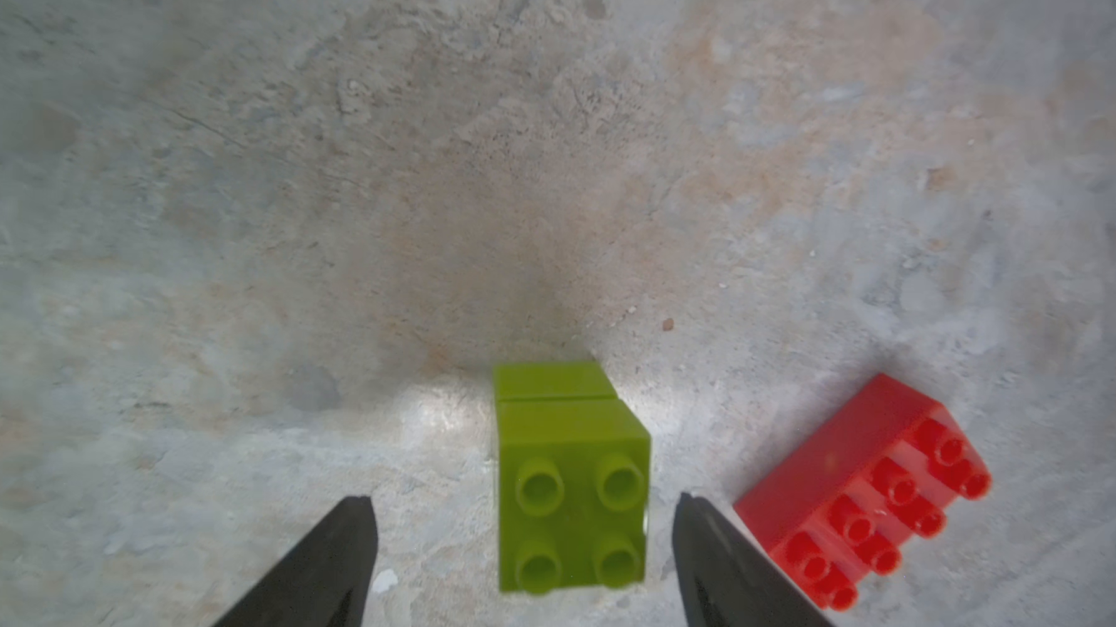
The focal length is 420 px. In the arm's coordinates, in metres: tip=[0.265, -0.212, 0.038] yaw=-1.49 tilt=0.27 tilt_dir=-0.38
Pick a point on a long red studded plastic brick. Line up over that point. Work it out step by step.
Long red studded plastic brick: at (865, 498)
Spot straight below the gripper: (527, 512)
Offset right in the picture ≈ 0.100 m
Offset up in the picture ≈ -0.016 m (measured parallel to the ground, though from here the point appears above the landing spot)
Picture right, in the arm's axes = (cos(yaw), sin(yaw)) = (cos(-1.49), sin(-1.49)) = (0.081, -0.997)
Picture up, in the arm's axes = (-sin(yaw), cos(yaw)) = (0.997, 0.081)
Move = offset right * picture right + offset up * picture up = 0.100 * (0.081, -0.997) + (-0.016) * (0.997, 0.081) = (-0.008, -0.101) m
Target = tip + move = (0.265, -0.212) + (-0.008, -0.101) = (0.257, -0.313) m
Distance to move = sqrt((-0.008)^2 + (-0.101)^2) = 0.101 m
Lined up already (within 0.02 m)? 0.101 >= 0.02, so no
